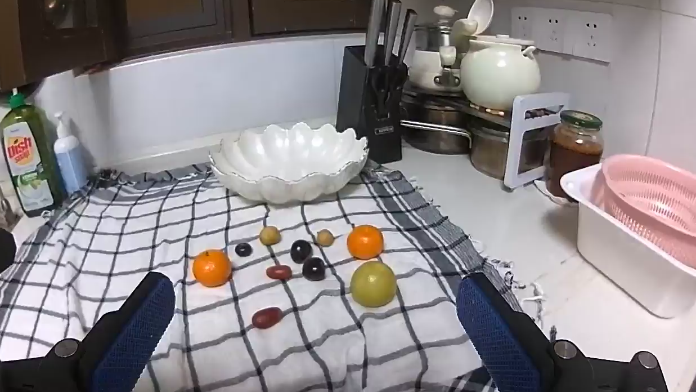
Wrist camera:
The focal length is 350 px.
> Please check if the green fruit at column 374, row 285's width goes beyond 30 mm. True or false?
True
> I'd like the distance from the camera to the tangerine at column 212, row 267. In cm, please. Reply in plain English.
The tangerine at column 212, row 267 sits 36.8 cm from the camera.
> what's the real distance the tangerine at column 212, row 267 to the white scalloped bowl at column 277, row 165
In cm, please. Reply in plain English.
The 3D distance between the tangerine at column 212, row 267 and the white scalloped bowl at column 277, row 165 comes to 34.1 cm.
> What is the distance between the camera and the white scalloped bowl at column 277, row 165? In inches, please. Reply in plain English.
In camera coordinates, the white scalloped bowl at column 277, row 165 has a depth of 27.0 in.
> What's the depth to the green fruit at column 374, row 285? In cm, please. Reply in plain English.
From the lens, the green fruit at column 374, row 285 is about 32.4 cm away.
